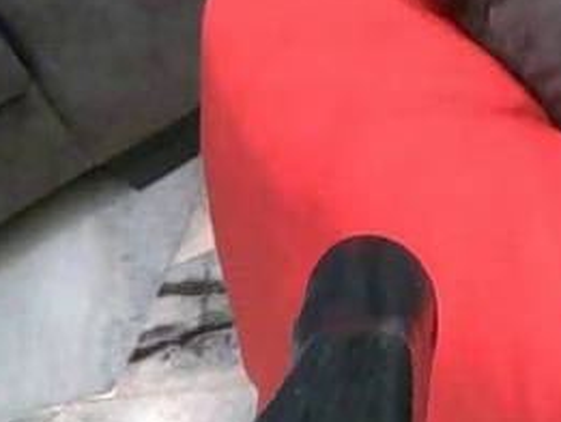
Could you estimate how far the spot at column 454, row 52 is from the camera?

It's 33.0 cm away.

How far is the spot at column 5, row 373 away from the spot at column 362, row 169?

My estimate is 73.1 cm.

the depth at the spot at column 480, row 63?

Maybe 32.6 cm.

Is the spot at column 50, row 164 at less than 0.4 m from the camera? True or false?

false

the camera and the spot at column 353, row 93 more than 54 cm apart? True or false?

false

